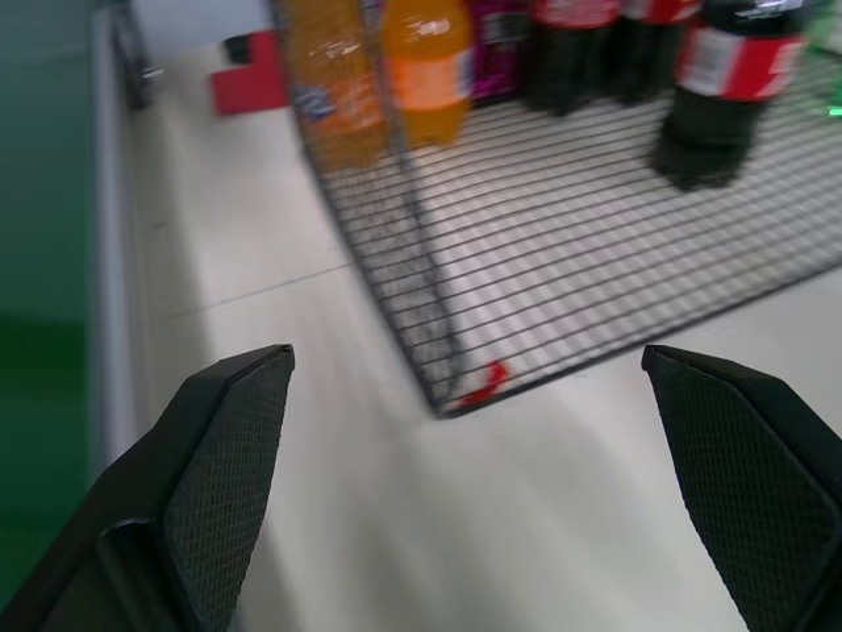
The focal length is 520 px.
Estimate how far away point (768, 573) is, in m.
0.07
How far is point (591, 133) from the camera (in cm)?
40.2
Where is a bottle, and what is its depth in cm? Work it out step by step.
Location: (743, 45)
Edge pixels: (676, 68), (767, 104)
Size in the image = sqrt((767 - 676)^2 + (104 - 68)^2) = 98 px
Physical size: about 5.4 cm
Depth = focal length * physical size / size in the image = 520 * 5.4 / 98 = 28.7 cm
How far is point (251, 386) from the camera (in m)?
0.08
